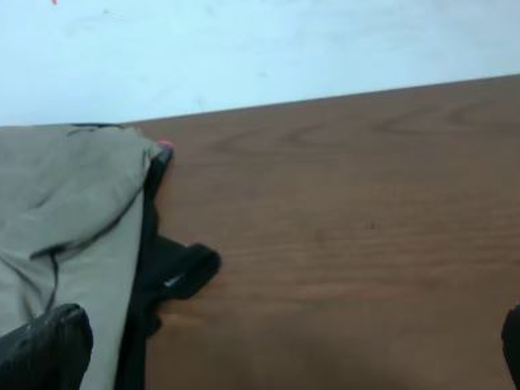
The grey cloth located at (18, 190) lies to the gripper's left.
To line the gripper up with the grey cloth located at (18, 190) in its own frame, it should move 9.7in left and 4.4in down.
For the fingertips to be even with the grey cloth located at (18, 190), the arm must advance 10.4in.
